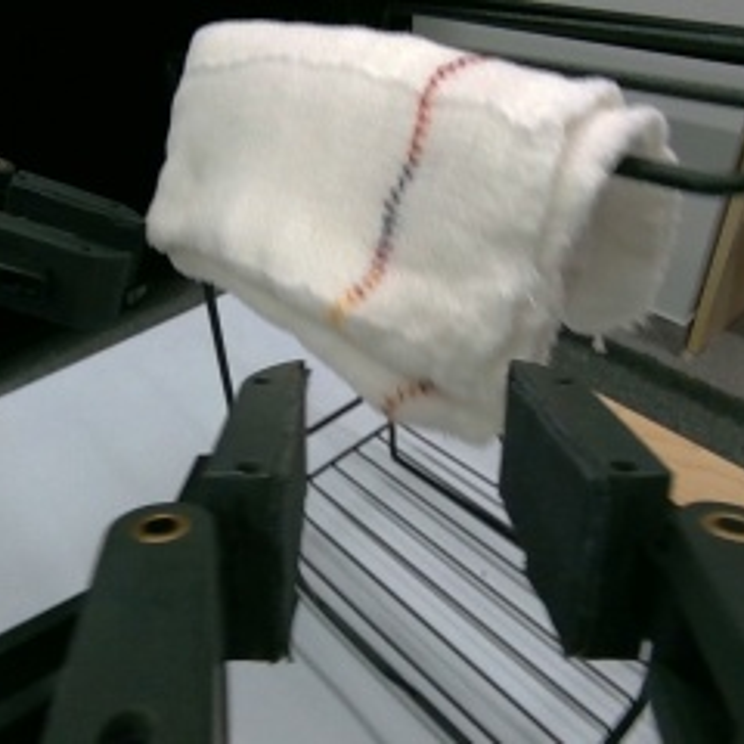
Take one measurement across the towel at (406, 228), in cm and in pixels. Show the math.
Actual size: about 13.1 cm
Endpoints: (163, 170), (658, 288)
Size in pixels = sqrt((658 - 163)^2 + (288 - 170)^2) = 509 px
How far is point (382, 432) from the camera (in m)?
0.456
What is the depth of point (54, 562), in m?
0.385
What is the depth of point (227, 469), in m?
0.075
